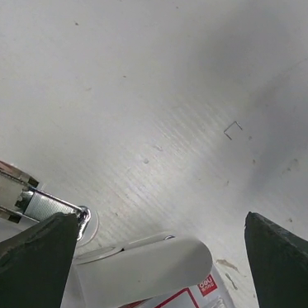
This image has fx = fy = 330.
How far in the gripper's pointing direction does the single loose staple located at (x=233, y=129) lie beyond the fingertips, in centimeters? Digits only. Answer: 8.5
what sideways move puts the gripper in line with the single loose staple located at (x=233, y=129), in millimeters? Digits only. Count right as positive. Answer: 49
